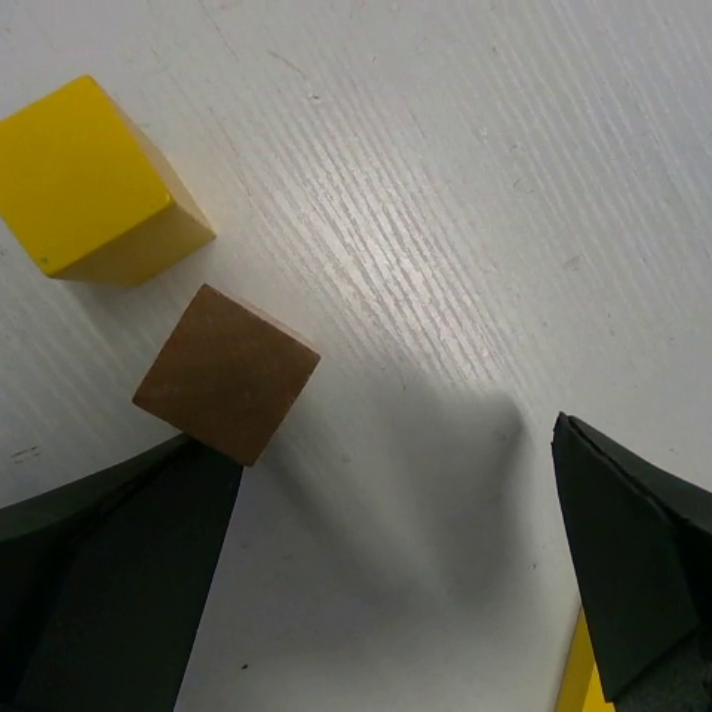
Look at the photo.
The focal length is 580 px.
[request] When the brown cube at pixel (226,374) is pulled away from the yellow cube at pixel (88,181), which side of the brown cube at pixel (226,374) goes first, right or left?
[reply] right
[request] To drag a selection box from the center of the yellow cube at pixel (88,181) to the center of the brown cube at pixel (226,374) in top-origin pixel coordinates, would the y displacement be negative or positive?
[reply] positive
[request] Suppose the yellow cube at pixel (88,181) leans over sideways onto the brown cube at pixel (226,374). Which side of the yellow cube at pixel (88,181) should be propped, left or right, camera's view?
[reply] right
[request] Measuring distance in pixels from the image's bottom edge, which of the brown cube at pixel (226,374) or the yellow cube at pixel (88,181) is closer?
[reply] the brown cube
